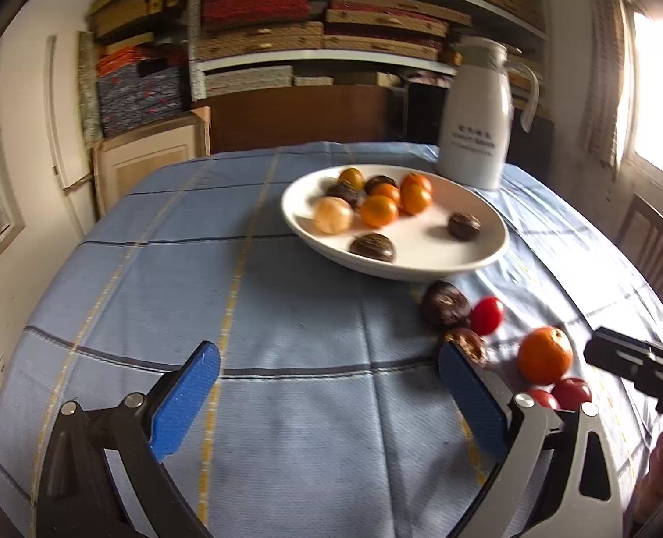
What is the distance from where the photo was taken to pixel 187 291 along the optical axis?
22.4 centimetres

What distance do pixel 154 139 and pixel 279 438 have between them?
1.279 m

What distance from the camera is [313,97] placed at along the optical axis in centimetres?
99.9

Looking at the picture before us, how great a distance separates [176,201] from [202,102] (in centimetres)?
89.9

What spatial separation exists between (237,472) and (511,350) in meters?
0.213

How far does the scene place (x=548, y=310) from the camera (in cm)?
20.4

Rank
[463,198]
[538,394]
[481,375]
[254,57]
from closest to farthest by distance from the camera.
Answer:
[481,375], [538,394], [463,198], [254,57]

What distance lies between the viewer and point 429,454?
122mm

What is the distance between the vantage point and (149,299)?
0.697ft

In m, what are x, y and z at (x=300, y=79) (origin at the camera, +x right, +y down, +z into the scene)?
(-0.138, -0.846, 0.980)

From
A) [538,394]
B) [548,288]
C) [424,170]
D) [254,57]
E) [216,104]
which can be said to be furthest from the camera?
[216,104]

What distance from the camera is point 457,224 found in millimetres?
274

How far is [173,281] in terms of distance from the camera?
23.4cm

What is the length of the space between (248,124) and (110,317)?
108.4 cm

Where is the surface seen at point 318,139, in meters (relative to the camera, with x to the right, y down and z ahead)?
(-0.059, -0.577, 1.101)

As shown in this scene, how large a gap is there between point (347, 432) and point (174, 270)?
0.732 feet

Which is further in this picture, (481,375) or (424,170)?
(424,170)

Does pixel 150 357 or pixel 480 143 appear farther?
pixel 480 143

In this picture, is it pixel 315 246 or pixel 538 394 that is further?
pixel 315 246

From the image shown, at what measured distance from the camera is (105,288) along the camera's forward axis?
21.7cm

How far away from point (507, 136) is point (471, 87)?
0.117m

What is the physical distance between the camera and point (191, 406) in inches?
3.09

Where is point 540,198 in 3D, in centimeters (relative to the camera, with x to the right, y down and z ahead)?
(43.3, -14.6, 41.9)
